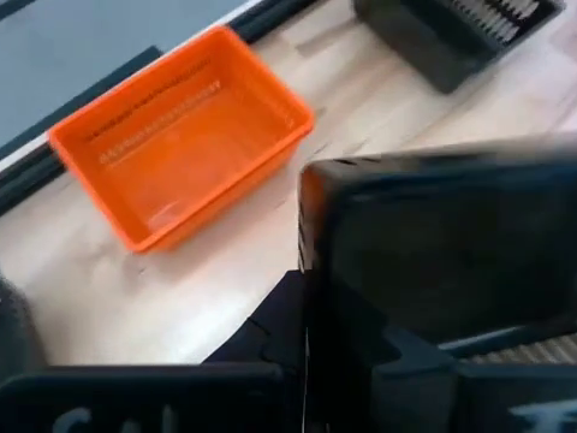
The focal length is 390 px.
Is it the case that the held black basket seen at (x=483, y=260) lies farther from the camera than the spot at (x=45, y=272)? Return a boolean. False
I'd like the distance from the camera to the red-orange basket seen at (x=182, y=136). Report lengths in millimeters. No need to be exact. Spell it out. Three hundred twenty-six millimetres
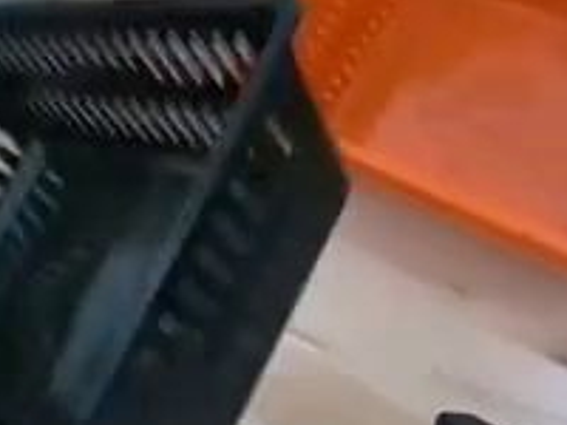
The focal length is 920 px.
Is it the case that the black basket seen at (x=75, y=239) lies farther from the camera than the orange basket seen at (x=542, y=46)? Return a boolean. False
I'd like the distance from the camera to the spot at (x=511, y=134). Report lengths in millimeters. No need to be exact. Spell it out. Three hundred seventy-seven millimetres
